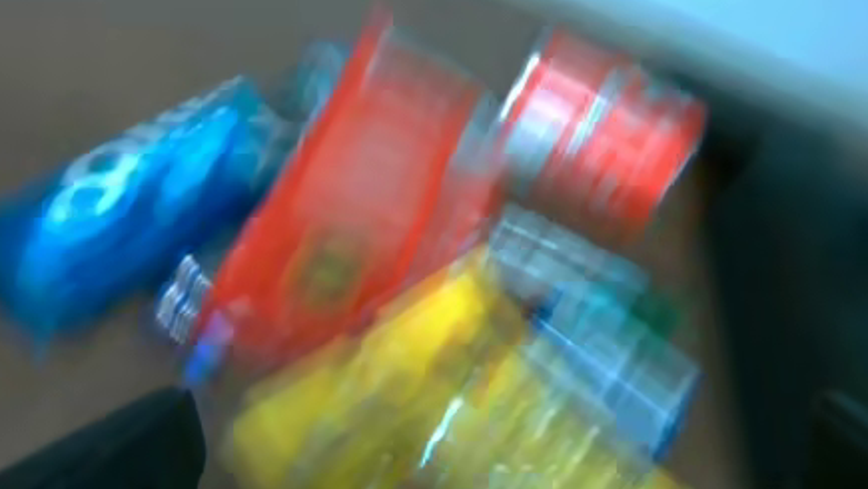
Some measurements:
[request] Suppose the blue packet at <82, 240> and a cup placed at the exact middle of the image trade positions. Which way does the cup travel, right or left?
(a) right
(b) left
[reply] (b) left
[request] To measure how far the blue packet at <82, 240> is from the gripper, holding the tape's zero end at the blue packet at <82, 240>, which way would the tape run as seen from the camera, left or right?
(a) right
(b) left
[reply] (a) right
